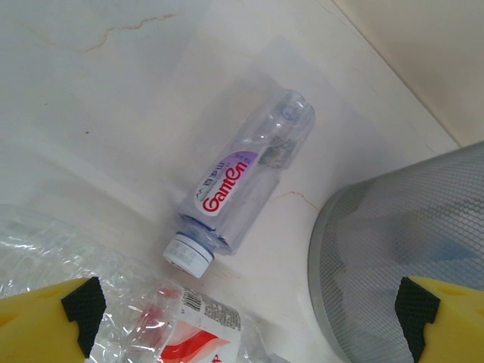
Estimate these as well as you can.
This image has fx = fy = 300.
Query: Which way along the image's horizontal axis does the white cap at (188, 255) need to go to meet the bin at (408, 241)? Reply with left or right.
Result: right
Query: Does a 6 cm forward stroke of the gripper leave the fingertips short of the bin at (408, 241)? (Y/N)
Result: Y
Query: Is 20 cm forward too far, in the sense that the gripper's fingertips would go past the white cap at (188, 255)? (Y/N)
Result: Y
